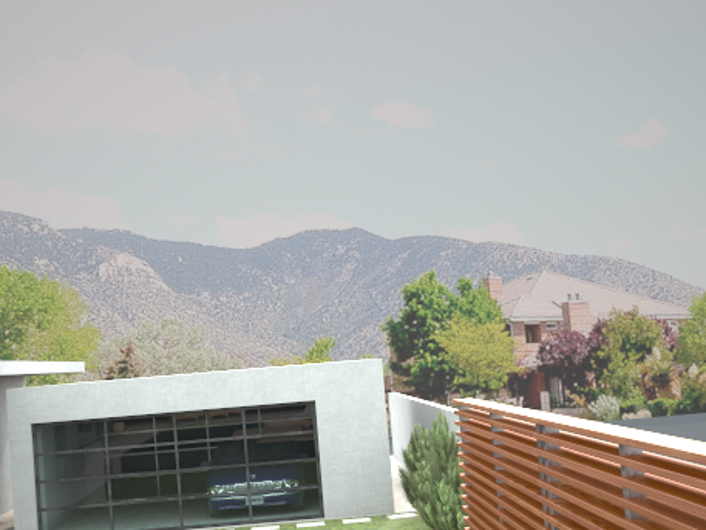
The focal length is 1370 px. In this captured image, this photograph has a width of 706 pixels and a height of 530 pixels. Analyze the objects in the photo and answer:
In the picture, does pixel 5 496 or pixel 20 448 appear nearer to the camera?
pixel 20 448

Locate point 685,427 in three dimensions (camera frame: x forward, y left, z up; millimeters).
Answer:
(47955, -11567, -5681)

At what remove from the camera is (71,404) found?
964 inches

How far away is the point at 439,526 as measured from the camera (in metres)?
20.1

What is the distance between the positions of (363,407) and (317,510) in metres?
2.04

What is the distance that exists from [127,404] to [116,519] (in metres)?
2.09

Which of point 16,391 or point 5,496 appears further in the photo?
point 5,496

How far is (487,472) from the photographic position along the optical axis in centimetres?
940

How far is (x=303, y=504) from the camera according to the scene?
24700mm

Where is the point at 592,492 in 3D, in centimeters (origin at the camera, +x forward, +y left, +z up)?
(608, -106, -101)

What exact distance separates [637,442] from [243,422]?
19.9 metres

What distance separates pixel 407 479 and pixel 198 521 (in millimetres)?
3945

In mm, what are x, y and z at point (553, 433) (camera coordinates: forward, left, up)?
(7274, -1062, -896)

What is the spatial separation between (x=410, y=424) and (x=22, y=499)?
34.8 feet

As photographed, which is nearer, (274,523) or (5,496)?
(274,523)

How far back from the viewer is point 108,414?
80.4 ft

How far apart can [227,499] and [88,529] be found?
2546mm

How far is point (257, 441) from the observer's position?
24749 mm

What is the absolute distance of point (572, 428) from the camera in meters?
6.41

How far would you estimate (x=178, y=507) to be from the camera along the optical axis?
24602 millimetres

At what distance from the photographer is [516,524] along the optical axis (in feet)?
27.3
